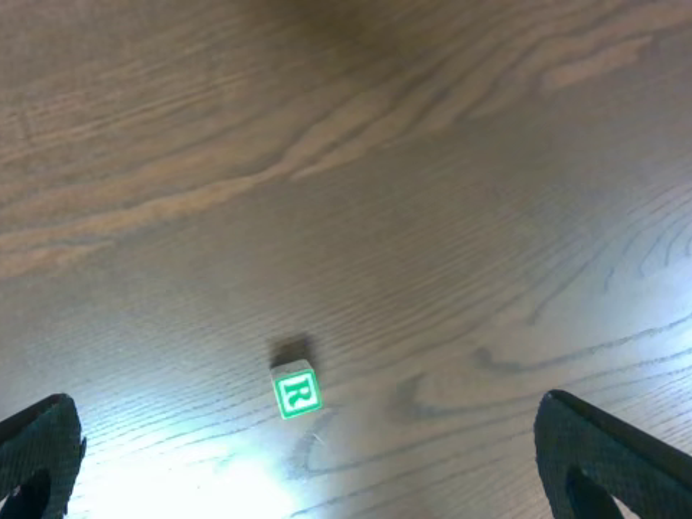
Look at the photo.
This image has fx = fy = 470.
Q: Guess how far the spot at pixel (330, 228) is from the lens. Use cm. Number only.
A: 36.6
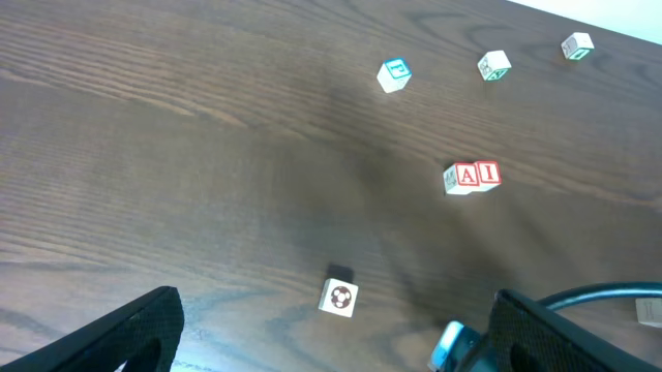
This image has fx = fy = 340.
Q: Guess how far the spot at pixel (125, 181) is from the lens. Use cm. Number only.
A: 35.6
